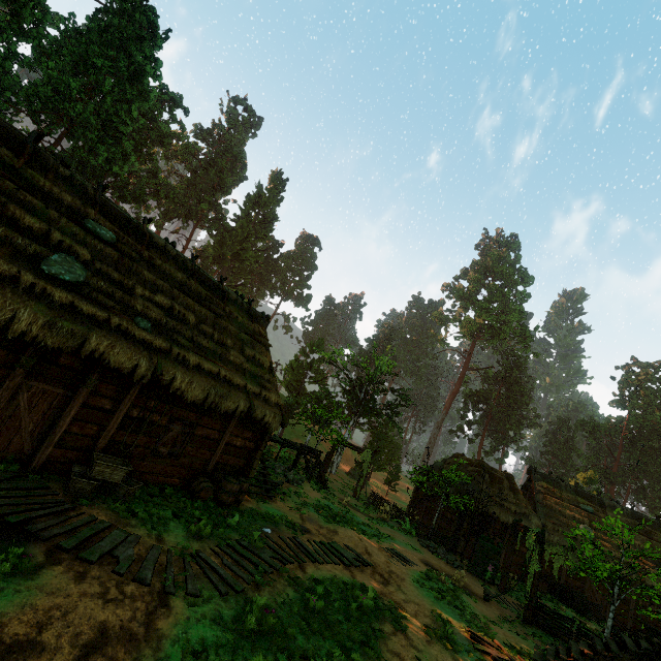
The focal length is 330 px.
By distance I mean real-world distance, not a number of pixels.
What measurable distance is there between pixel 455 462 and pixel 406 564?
1390 centimetres

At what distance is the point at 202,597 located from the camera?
6508mm

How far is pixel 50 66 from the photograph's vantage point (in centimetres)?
2531

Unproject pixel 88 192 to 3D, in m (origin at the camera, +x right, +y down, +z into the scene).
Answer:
(-7.94, -4.52, 10.84)

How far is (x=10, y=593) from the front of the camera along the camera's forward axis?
4727 mm

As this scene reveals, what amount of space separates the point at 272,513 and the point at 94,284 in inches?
412

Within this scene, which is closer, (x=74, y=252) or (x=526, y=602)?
(x=74, y=252)

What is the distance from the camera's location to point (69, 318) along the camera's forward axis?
8.09m

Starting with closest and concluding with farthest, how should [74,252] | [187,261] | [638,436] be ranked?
[74,252] < [187,261] < [638,436]

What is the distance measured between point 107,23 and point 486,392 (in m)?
68.5

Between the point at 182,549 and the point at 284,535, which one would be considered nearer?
the point at 182,549

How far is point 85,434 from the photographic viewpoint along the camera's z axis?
8.89 meters

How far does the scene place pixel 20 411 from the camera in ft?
25.7

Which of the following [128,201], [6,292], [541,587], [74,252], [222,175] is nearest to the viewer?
[6,292]

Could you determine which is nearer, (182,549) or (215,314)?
(182,549)

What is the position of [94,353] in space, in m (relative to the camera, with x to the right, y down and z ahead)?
(-6.04, 0.59, 8.46)

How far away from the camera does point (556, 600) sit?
20.6 metres

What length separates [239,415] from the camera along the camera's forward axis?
12.8 m

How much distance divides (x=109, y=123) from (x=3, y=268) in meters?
30.5

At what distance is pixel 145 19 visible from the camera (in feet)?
98.7

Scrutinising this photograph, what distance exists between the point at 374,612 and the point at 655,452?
220 ft

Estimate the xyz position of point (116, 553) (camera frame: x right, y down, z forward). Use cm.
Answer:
(-423, 439, 652)

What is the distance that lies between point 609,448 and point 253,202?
76387 millimetres
